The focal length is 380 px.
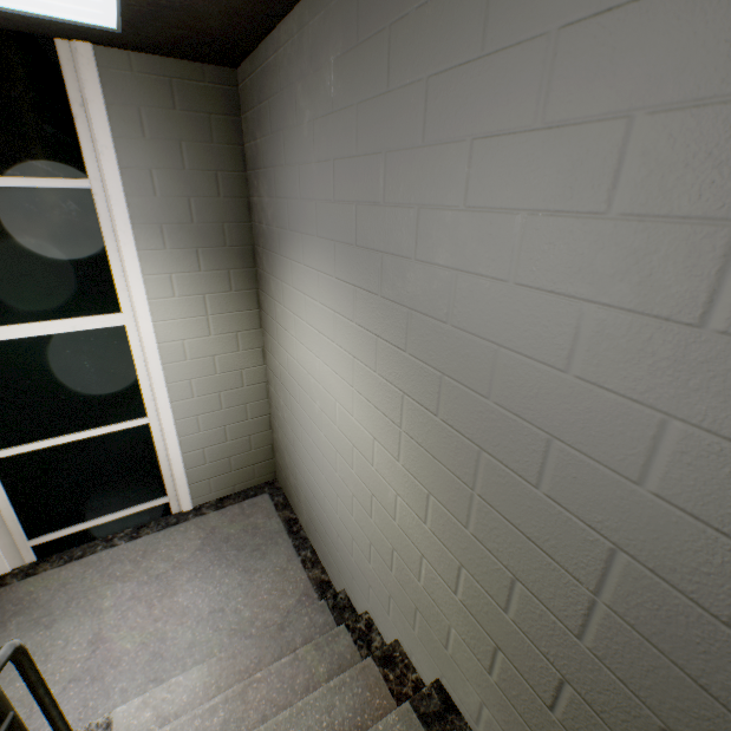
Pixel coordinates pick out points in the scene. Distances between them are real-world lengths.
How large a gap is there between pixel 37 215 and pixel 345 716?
3.23m

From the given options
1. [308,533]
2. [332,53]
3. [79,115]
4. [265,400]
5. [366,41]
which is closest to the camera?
[366,41]

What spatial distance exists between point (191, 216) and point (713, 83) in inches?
108

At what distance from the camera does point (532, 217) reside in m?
0.85

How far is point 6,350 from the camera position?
251 cm

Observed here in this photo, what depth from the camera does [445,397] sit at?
1.24 meters

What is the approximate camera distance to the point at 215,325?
9.71ft

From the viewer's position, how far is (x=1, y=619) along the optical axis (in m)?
2.53

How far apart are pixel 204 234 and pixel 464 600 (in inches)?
105

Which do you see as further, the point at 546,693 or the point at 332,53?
the point at 332,53

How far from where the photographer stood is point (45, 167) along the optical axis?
229cm

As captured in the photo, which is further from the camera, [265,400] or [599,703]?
[265,400]

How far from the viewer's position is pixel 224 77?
241 cm

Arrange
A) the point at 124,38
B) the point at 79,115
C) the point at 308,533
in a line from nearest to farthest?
the point at 124,38, the point at 79,115, the point at 308,533

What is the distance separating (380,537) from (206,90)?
2.88m

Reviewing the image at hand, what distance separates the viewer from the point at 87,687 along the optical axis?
86.3 inches

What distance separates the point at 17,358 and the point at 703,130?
138 inches

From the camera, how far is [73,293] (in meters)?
2.58

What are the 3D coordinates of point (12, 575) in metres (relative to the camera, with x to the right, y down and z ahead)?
(-2.61, 1.55, 2.81)

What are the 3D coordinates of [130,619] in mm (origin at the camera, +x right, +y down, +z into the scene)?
(-1568, 1691, 2541)

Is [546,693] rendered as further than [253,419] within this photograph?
No

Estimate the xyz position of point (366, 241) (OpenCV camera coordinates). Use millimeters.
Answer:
(4, -486, 1474)

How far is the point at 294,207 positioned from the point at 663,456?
1.93 metres
